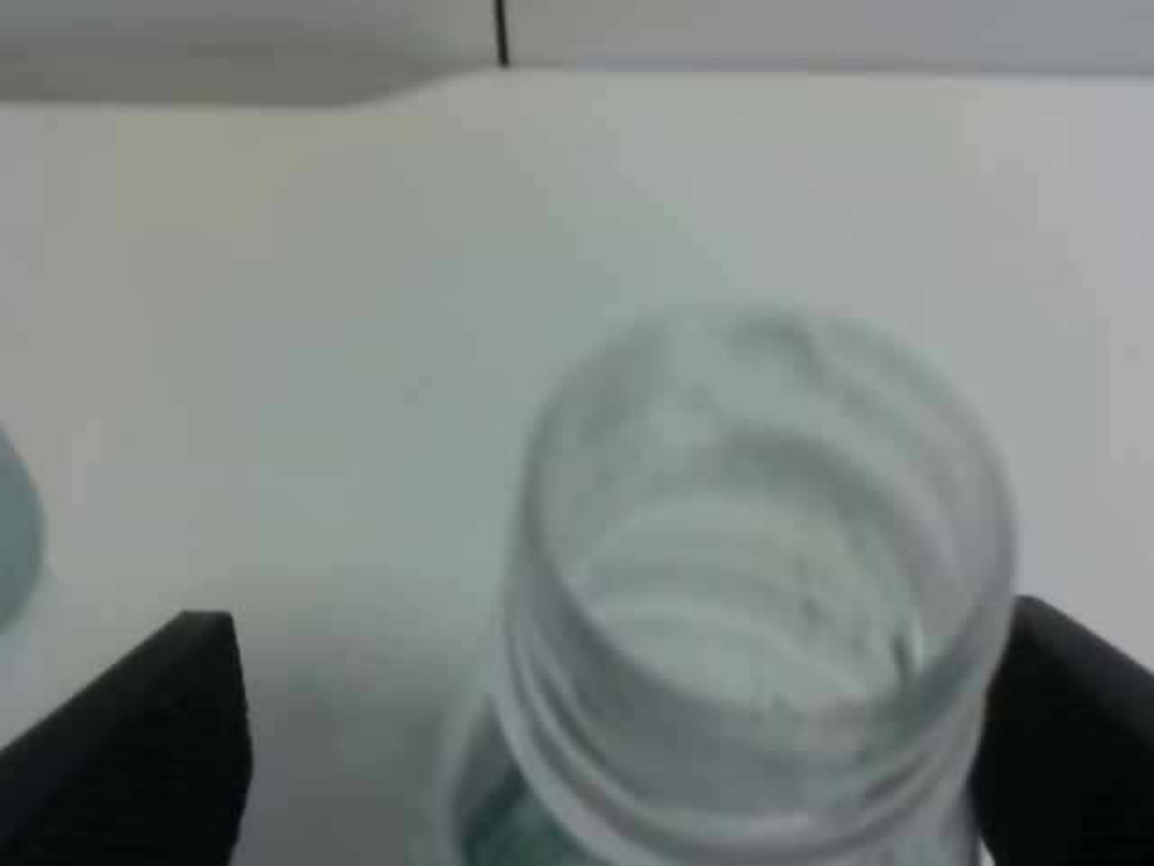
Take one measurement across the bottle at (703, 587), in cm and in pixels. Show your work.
Actual span ≈ 11.5 cm
Opposite edges: (507, 587), (1010, 587)
Apparent span = 1010 − 507 = 503 px
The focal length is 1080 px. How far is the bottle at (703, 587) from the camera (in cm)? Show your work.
Distance = focal length × actual span ÷ apparent span = 1080 × 11.5 ÷ 503 = 24.7 cm
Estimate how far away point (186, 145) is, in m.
0.360
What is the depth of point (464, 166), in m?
0.352
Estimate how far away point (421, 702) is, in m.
0.234
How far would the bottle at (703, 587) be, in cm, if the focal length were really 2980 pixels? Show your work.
Distance = focal length × actual span ÷ apparent span = 2980 × 11.5 ÷ 503 = 68.1 cm
